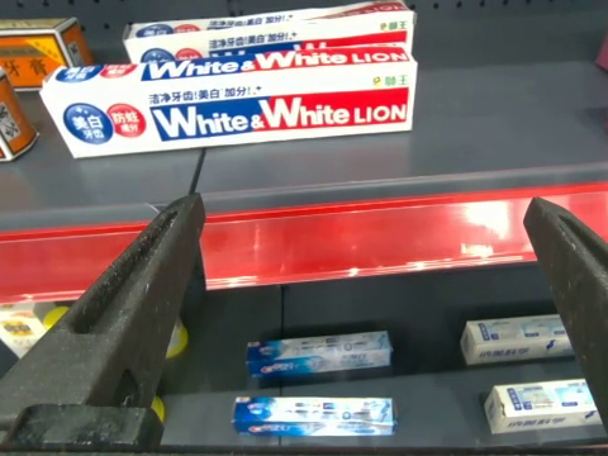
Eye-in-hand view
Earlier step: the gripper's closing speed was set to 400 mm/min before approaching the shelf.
Please tell me whether pixel (523, 20) or pixel (119, 224) is farther from the camera. -> pixel (523, 20)
From the camera, how far is the blue-and-red toothpaste box located at (231, 114) (centimetres)? Leave out the unit. -> 24.9
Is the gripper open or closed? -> It is open.
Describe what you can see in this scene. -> A gripper is in front of dark store-style shelves with a shiny red strip along the front edge of the upper one. Long printed boxes sit on the upper shelf, with an orange container at the left. Smaller blue-and-white and mostly white boxes lie on the level below, with some yellow items partly hidden at the left.
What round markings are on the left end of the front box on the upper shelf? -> There is a blue circle and a red circle, each with white Chinese characters inside.
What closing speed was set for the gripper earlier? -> The closing speed was set to 400 mm/min.
